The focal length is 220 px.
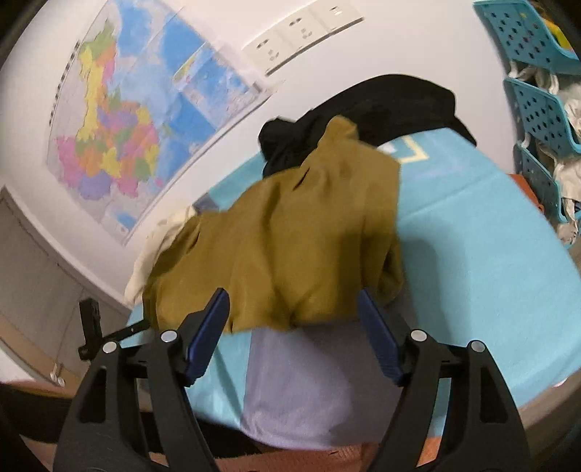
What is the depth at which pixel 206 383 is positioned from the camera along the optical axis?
24.5 cm

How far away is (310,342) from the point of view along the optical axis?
0.198 m

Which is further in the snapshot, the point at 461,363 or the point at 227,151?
the point at 227,151

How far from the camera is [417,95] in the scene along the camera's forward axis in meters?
0.317

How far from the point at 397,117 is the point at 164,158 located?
0.598 m

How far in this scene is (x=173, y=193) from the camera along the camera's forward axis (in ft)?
2.075

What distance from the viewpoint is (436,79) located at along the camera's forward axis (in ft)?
1.174

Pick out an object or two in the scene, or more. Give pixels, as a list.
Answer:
- mustard garment (291, 247)

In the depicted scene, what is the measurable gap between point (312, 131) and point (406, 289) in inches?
13.01

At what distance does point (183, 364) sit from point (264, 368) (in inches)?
7.07

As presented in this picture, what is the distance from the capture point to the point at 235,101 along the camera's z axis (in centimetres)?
44.7

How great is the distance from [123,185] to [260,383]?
2.513 feet

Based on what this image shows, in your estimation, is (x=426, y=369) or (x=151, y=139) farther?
(x=151, y=139)

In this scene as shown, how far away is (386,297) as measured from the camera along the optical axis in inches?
6.31

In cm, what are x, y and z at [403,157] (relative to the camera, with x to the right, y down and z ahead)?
(14.8, -10.6, 25.8)

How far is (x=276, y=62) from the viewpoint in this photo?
0.378 meters

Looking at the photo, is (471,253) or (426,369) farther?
(471,253)

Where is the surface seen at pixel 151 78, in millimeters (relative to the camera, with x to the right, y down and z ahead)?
(-359, -402, 376)
